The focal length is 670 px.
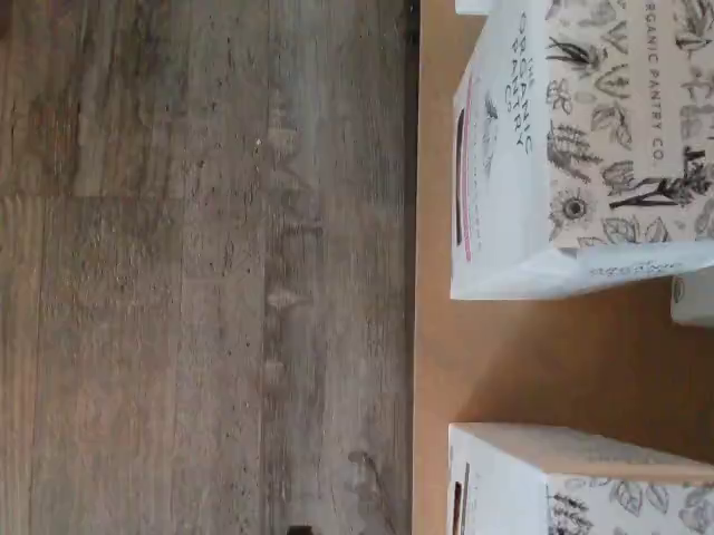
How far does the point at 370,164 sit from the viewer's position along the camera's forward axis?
17.93 inches

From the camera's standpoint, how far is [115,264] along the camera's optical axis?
1.475 ft

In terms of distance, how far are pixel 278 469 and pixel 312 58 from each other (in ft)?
0.906

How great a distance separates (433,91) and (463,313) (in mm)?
131

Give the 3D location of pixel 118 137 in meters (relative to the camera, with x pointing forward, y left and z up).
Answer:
(0.457, 0.168, 0.096)

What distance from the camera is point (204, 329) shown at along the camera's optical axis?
44.7 centimetres

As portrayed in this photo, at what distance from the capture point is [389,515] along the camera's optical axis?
439 millimetres

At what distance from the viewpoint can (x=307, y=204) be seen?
1.487 ft

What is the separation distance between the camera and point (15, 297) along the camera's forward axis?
445 mm

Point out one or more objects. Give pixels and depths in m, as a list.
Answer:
- tan board (536, 357): 0.363 m

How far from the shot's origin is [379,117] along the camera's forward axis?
18.02 inches

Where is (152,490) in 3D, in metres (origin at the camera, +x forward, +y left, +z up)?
(0.435, 0.138, -0.136)

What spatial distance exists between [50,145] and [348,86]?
0.205 metres

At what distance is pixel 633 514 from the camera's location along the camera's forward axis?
18.7cm

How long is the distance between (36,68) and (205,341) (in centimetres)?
22.0
